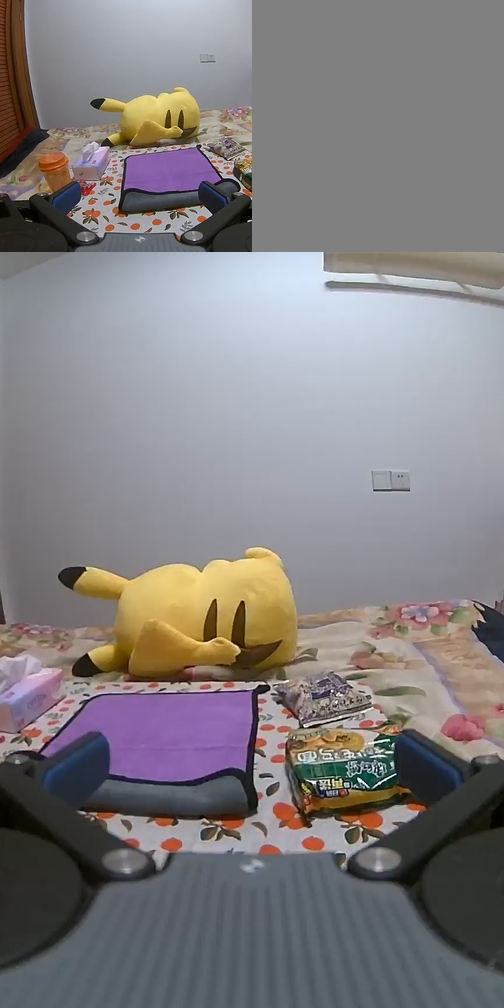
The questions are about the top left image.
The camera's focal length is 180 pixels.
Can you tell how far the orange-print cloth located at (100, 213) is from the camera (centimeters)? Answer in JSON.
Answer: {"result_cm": 41.5}
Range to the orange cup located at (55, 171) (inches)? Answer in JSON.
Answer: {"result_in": 16.6}
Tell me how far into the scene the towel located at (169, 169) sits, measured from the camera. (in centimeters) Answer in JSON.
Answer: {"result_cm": 57.1}
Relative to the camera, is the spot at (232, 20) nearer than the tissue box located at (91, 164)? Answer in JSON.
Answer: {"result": false}
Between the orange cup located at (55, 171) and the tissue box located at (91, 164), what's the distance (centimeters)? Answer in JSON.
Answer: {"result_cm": 16.3}
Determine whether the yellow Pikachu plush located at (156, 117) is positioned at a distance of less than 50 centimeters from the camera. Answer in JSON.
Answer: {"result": false}
